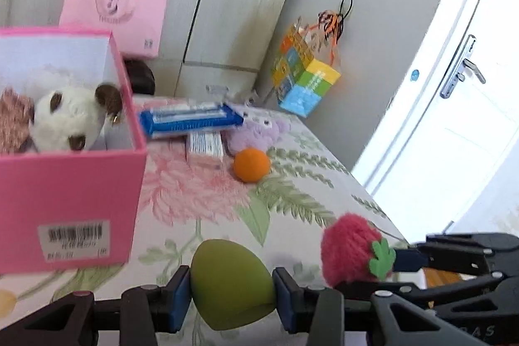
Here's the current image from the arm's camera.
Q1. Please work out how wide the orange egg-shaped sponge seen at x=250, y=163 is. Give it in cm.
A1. 4.3 cm

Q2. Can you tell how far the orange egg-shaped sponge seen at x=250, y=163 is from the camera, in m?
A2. 0.350 m

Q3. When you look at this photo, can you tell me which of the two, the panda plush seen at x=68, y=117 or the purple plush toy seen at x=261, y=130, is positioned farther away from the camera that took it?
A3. the purple plush toy

